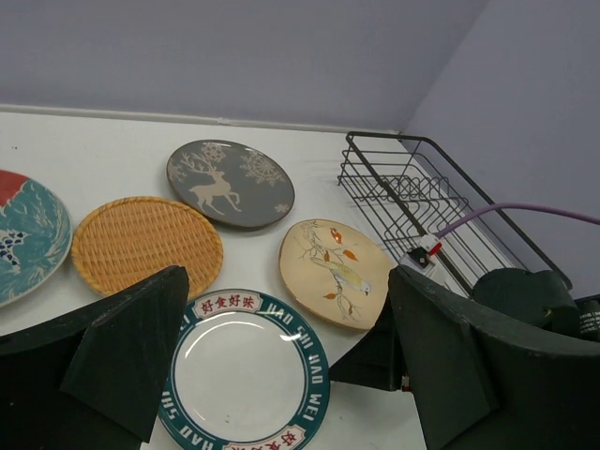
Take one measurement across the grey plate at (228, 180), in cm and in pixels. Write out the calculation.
Real size ≈ 21.1 cm
Edge pixels: (168, 160), (293, 205)
Size in the image = √((293 - 168)² + (205 - 160)²) = 133 px
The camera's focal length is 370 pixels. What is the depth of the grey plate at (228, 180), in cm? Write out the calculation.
Depth = focal length · real size / size in the image = 370 · 21.1 / 133 = 58.7 cm
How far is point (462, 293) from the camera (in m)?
0.642
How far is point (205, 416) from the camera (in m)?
0.368
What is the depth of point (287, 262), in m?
0.530
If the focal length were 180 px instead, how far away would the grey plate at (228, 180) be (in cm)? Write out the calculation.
Depth = focal length · real size / size in the image = 180 · 21.1 / 133 = 28.6 cm
